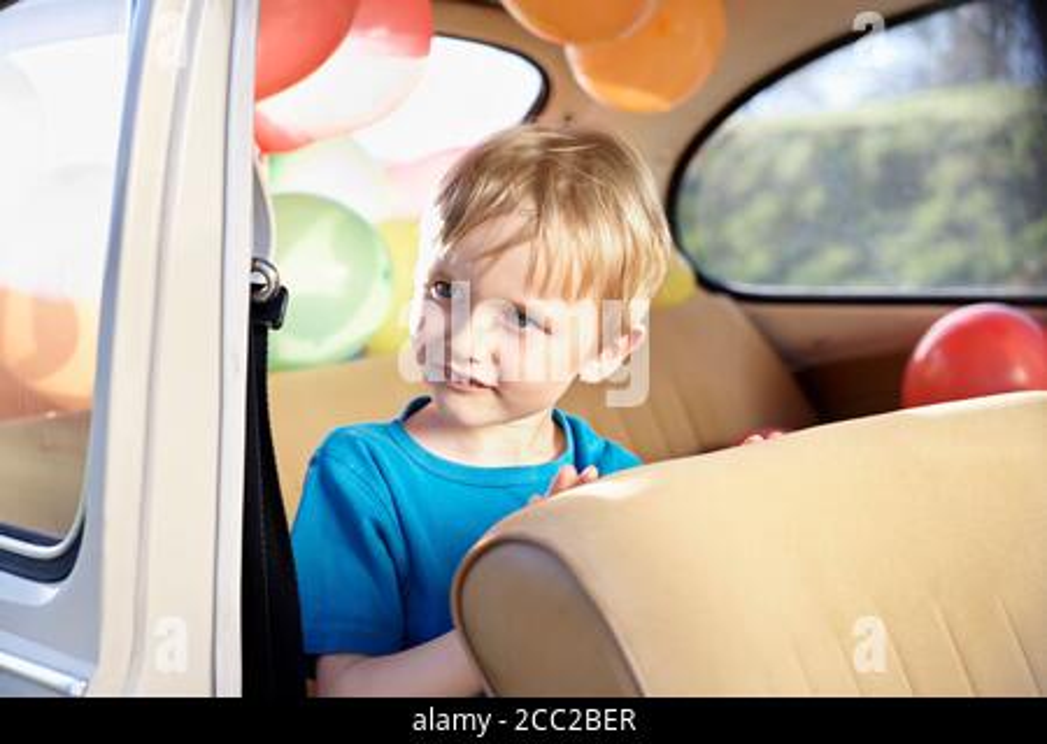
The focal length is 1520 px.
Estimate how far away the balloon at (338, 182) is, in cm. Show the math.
Endpoints: (267, 165), (391, 199)
Physical size: about 26.9 cm
Apparent size = sqrt((391 - 267)^2 + (199 - 165)^2) = 129 px
Depth = focal length * physical size / apparent size = 1520 * 26.9 / 129 = 317.0 cm
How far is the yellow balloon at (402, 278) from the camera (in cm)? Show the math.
Endpoints: (401, 219), (386, 353)
Physical size: about 28.2 cm
Apparent size = sqrt((401 - 386)^2 + (353 - 219)^2) = 135 px
Depth = focal length * physical size / apparent size = 1520 * 28.2 / 135 = 317.5 cm
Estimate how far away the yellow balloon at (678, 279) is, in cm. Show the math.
Endpoints: (680, 254), (658, 307)
Physical size: about 14.5 cm
Apparent size = sqrt((680 - 658)^2 + (307 - 254)^2) = 57 px
Depth = focal length * physical size / apparent size = 1520 * 14.5 / 57 = 386.7 cm
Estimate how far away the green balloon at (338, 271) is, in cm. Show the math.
Endpoints: (307, 192), (307, 368)
Physical size: about 33.3 cm
Apparent size = 368 - 192 = 176 px
Depth = focal length * physical size / apparent size = 1520 * 33.3 / 176 = 287.6 cm
